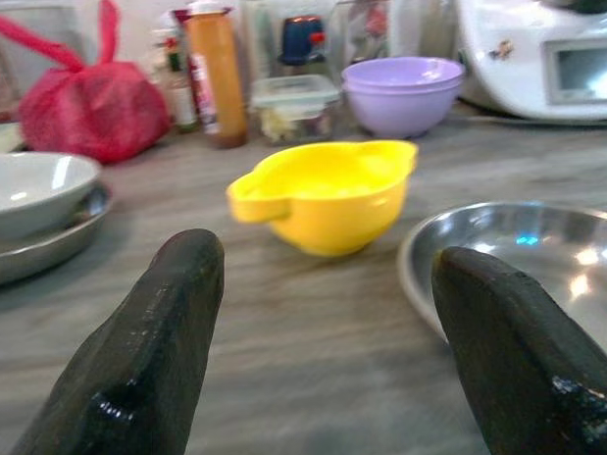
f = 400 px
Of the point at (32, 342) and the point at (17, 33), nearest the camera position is the point at (32, 342).
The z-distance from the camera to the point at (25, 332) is 235 millimeters.
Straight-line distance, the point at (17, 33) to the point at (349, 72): 386 millimeters.
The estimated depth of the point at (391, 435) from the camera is 164 millimeters.
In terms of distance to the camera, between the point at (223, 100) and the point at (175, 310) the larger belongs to the point at (223, 100).
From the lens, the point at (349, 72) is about 507 millimeters away.
